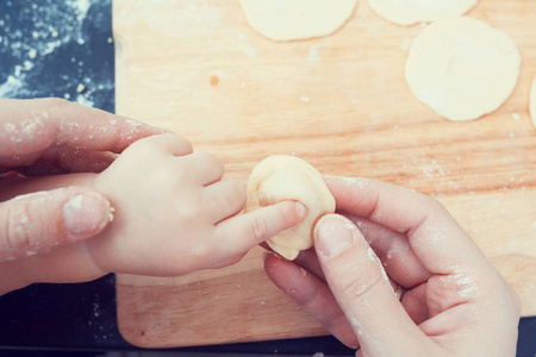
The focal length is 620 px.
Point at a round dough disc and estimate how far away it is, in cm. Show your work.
Pixel: (462, 68)
Endpoints: (406, 68), (518, 68)
Size in the image = 518 − 406 = 112 px
Actual size ≈ 6.3 cm
Depth = focal length × actual size ÷ size in the image = 620 × 6.3 ÷ 112 = 34.9 cm
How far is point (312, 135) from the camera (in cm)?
34.4
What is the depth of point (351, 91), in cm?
35.0
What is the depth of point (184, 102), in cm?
34.4
